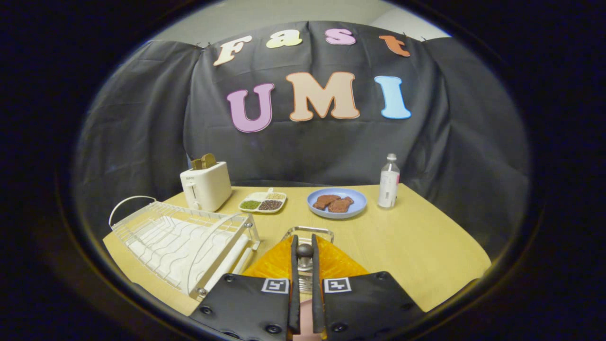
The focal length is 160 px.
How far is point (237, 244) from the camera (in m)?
0.291
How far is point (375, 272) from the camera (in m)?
0.234
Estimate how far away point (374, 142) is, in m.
0.729
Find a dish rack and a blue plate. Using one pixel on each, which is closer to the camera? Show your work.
Dish rack: at (188, 243), depth: about 28.0 cm
Blue plate: at (356, 197), depth: about 55.2 cm
Compare the depths: 28.0 < 55.2
Closer: dish rack
